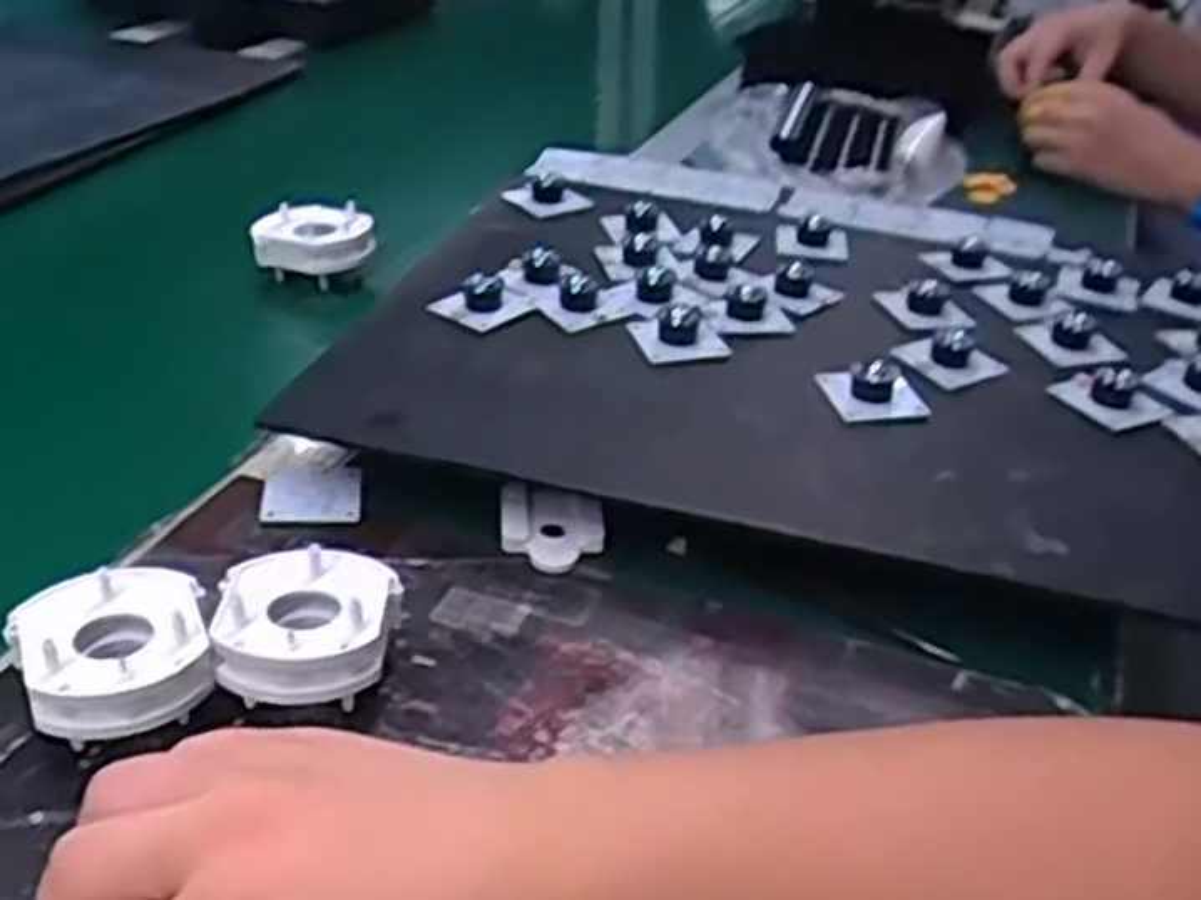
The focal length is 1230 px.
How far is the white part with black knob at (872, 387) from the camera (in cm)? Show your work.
Edges: (814, 377), (930, 414)
Actual span ≈ 5.9 cm
Apparent span = sqrt((930 - 814)^2 + (414 - 377)^2) = 122 px
Depth = focal length * actual span / apparent span = 1230 * 5.9 / 122 = 59.5 cm
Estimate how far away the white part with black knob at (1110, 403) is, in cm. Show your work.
Edges: (1046, 388), (1172, 413)
Actual span ≈ 6.3 cm
Apparent span = sqrt((1172 - 1046)^2 + (413 - 388)^2) = 128 px
Depth = focal length * actual span / apparent span = 1230 * 6.3 / 128 = 60.5 cm
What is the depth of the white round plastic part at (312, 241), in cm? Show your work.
Edges: (252, 245), (376, 245)
Actual span ≈ 7.6 cm
Apparent span = 376 - 252 = 124 px
Depth = focal length * actual span / apparent span = 1230 * 7.6 / 124 = 75.4 cm
